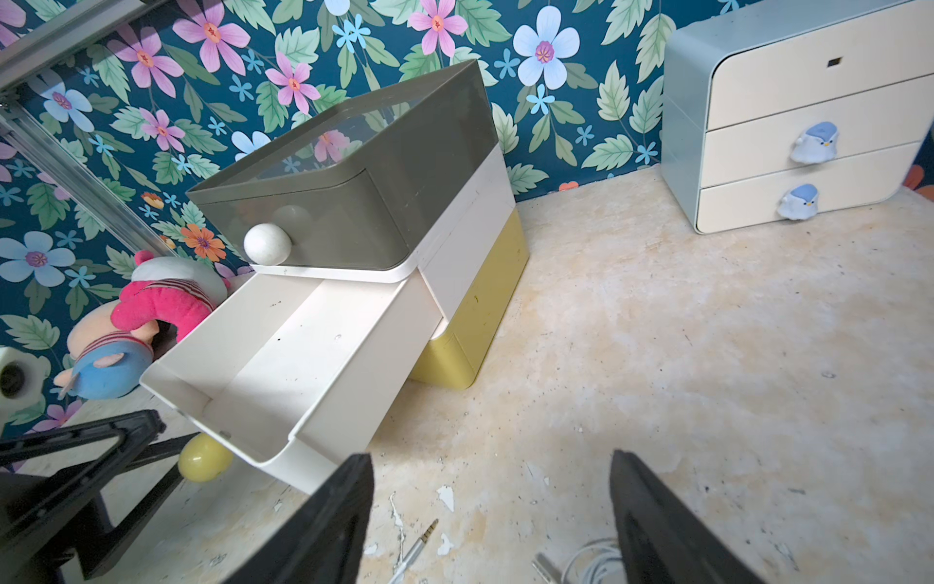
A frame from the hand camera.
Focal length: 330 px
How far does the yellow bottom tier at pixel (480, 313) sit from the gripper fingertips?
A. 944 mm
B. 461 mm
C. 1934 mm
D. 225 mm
D
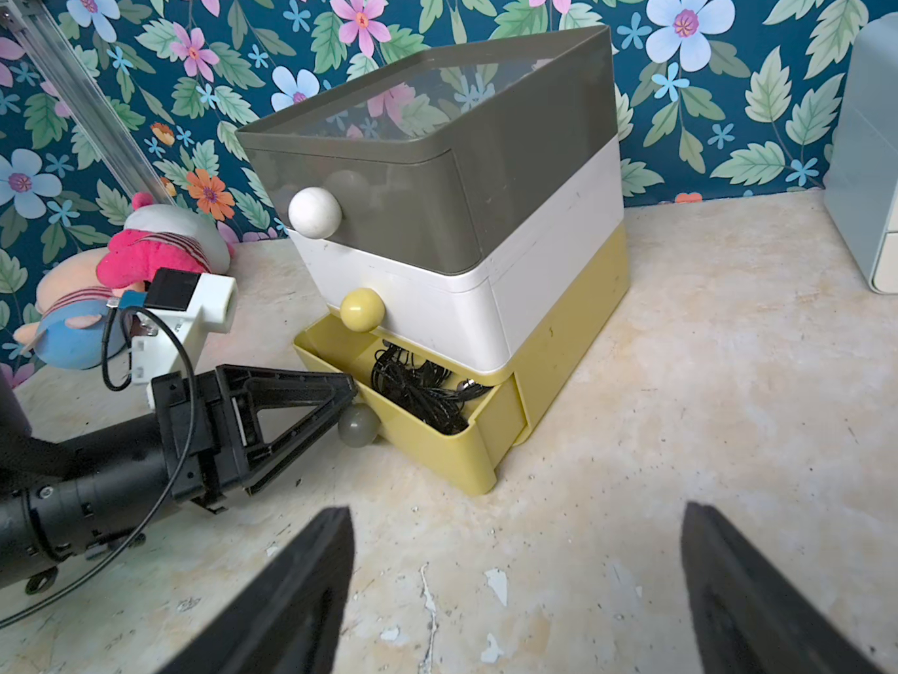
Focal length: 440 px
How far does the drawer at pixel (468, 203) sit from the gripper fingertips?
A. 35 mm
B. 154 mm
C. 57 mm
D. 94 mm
B
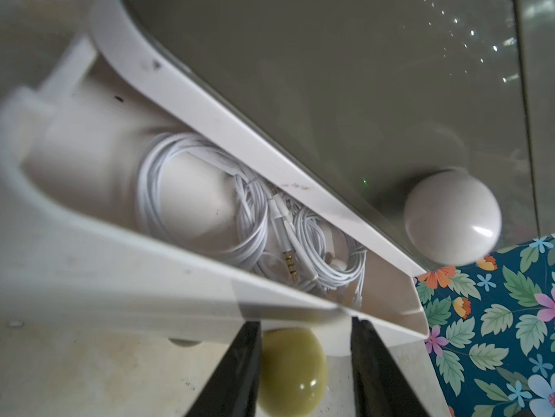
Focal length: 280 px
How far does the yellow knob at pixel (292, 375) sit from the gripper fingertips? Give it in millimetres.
16 mm
